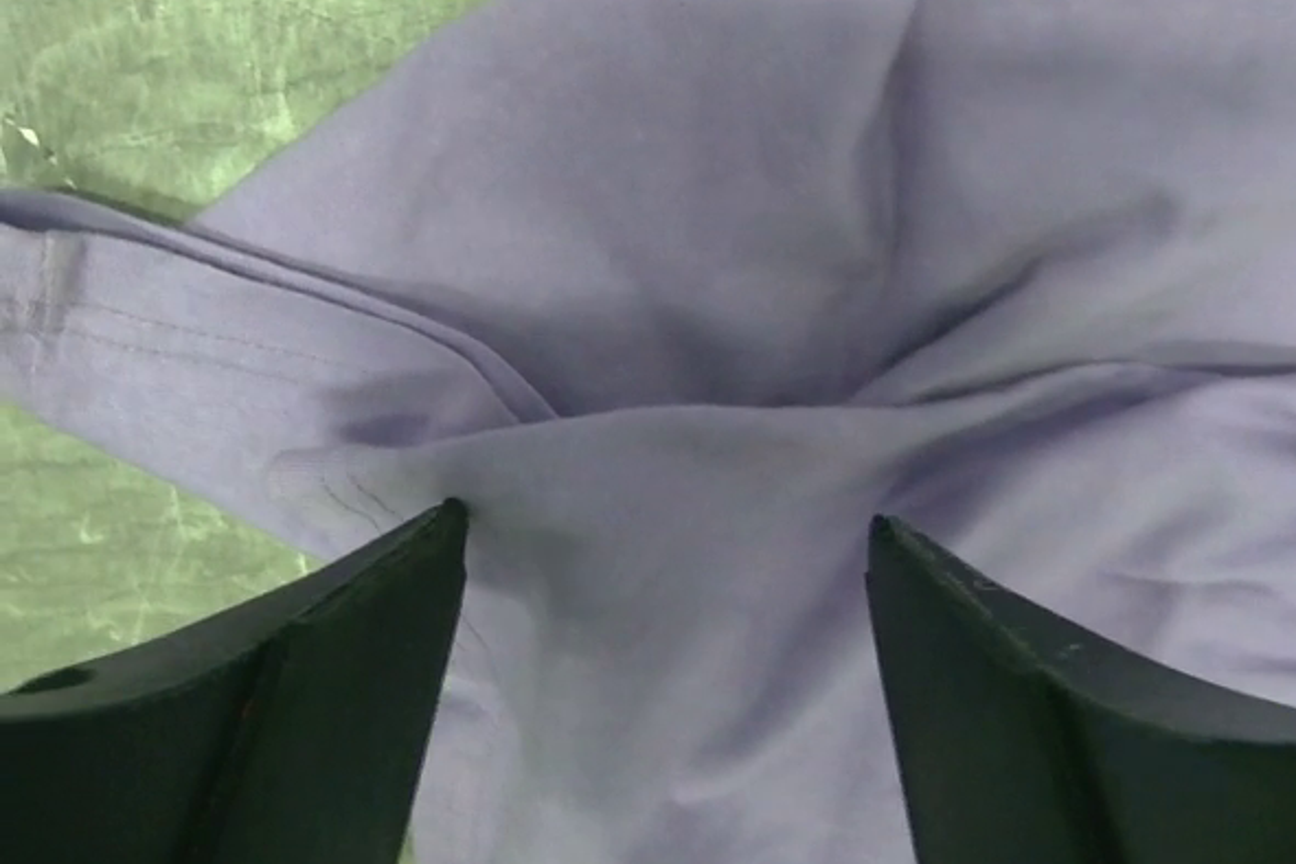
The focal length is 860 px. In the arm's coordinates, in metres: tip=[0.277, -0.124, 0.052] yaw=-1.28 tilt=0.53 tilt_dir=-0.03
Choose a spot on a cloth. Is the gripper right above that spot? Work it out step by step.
Cloth: at (658, 334)
Where the gripper would land: (658, 508)
Error right in the image ≈ 0.004 m
Error up in the image ≈ 0.026 m
Image right, in the arm's axes = (cos(yaw), sin(yaw)) = (cos(-1.28), sin(-1.28)) = (0.287, -0.958)
Image up, in the arm's axes = (-sin(yaw), cos(yaw)) = (0.958, 0.287)
Move = error right × image right + error up × image up = 0.004 × (0.287, -0.958) + 0.026 × (0.958, 0.287) = (0.026, 0.004) m
New position = tip + move = (0.277, -0.124) + (0.026, 0.004) = (0.303, -0.120) m
Length of the move = √(0.026² + 0.004²) = 0.026 m
Lined up (within 0.02 m)? 0.026 ≥ 0.02, so no
